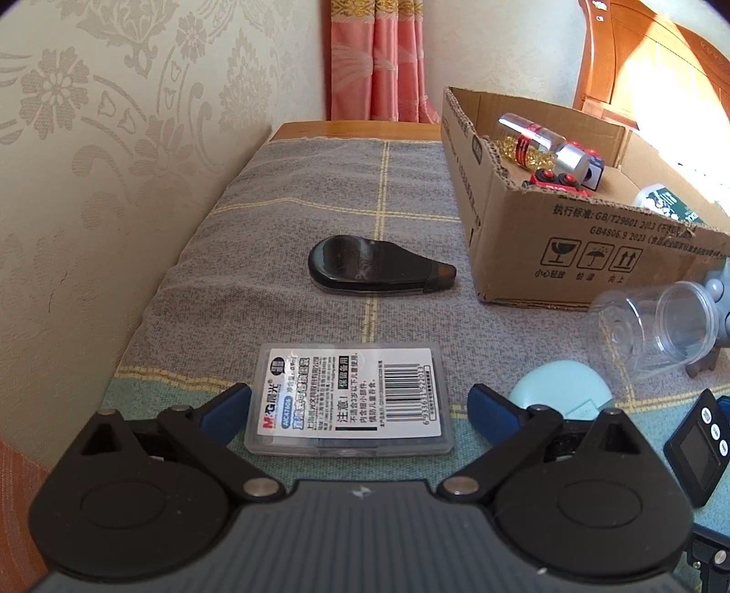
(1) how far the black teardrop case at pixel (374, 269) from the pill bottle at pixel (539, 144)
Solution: Approximately 20.6 cm.
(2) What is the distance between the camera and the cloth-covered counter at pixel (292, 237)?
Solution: 22.4 cm or so.
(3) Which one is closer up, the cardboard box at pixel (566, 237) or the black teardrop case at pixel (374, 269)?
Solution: The cardboard box is closer.
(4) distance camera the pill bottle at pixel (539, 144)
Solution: It's 25.3 cm away.
